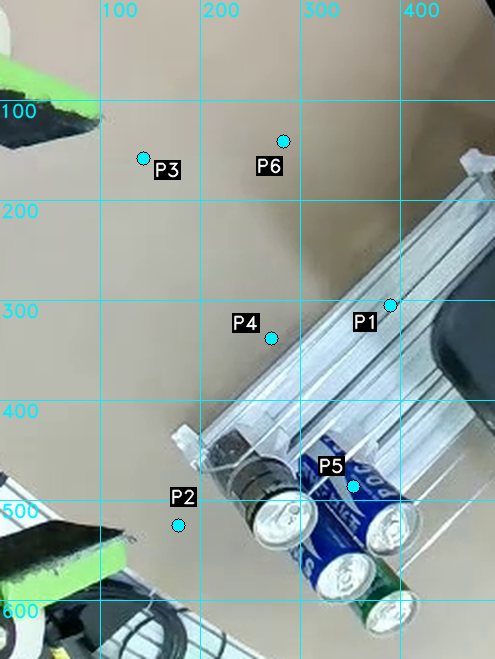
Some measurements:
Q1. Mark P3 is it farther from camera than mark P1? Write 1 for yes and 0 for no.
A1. 0

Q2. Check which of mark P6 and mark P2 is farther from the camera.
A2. mark P2

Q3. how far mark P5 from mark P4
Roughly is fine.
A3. 14 cm

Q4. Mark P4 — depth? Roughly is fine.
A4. 61 cm

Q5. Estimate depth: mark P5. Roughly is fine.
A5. 57 cm

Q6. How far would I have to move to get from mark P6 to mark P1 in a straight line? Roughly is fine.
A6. 18 cm

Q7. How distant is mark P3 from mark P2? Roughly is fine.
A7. 33 cm

